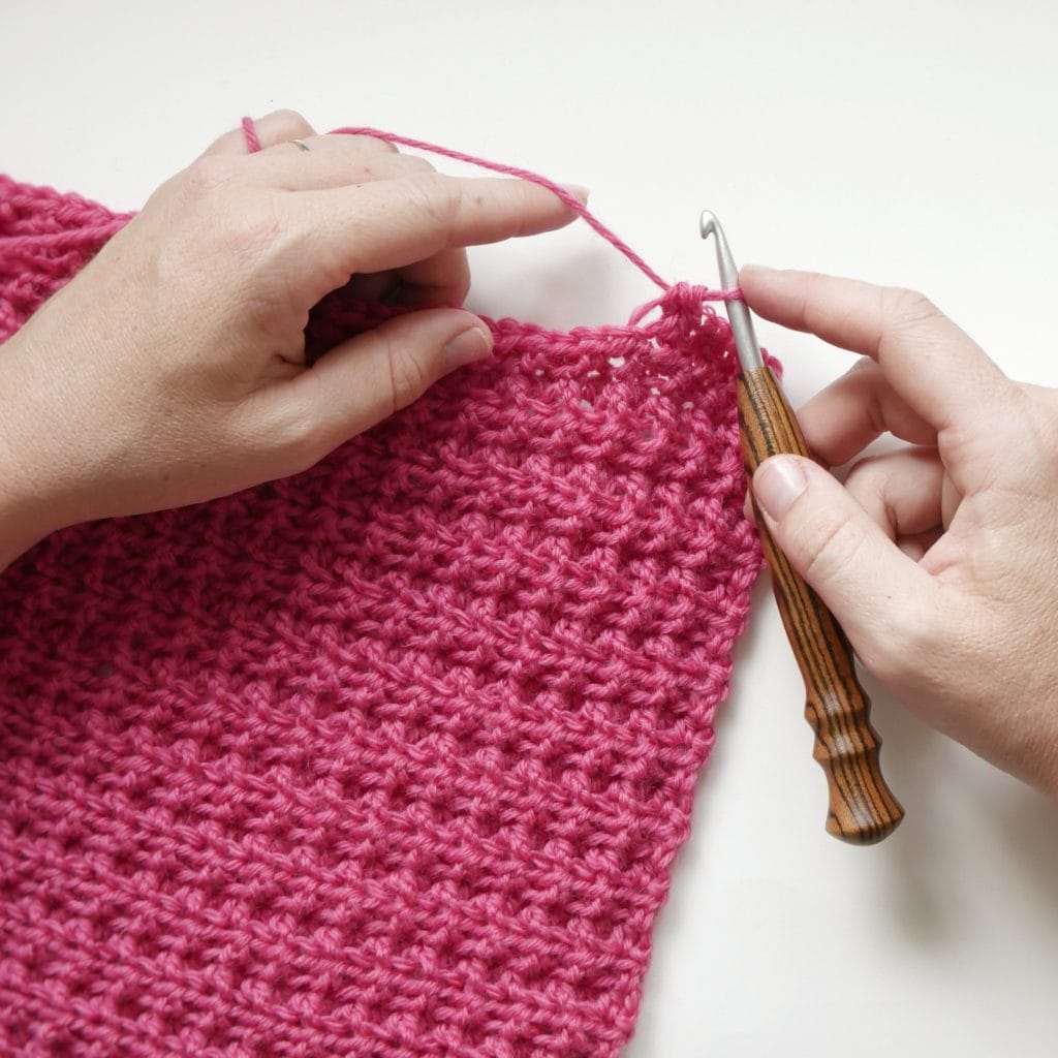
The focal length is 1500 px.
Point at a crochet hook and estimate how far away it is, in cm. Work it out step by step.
Position in the image: (801, 601)
Endpoints: (711, 215), (865, 844)
Size in pixels = √((865 - 711)² + (844 - 215)²) = 648 px
True size ≈ 16.0 cm
Distance = focal length · true size / size in pixels = 1500 · 16.0 / 648 = 37.0 cm
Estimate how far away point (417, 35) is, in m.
0.43
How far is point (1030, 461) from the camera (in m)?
0.35
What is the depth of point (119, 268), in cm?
37.1
